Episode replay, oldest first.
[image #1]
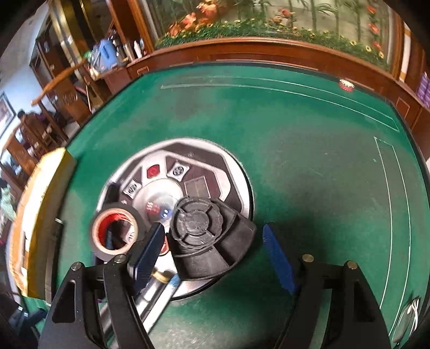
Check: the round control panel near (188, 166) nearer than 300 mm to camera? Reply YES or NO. YES
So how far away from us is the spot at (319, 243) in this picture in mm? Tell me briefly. About 115 mm from the camera.
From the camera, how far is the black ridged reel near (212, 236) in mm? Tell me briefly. Around 95 mm.
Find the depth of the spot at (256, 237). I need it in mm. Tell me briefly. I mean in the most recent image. Roughly 131 mm from the viewpoint.
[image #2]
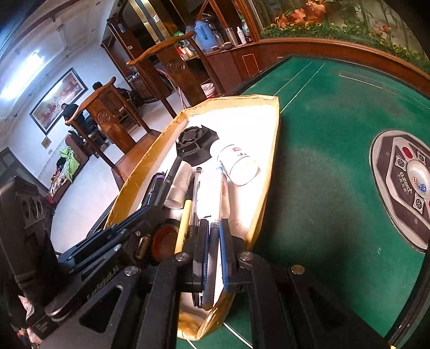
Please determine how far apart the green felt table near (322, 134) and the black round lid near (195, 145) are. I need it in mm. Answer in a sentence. I get 186 mm.
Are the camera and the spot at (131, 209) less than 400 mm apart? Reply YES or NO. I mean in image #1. YES
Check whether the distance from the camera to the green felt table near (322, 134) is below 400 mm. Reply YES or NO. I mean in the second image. YES
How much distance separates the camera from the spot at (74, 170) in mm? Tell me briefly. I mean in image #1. Approximately 245 mm.
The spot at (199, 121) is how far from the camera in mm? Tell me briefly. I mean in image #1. Roughly 233 mm.
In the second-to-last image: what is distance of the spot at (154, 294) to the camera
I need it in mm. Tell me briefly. About 105 mm.
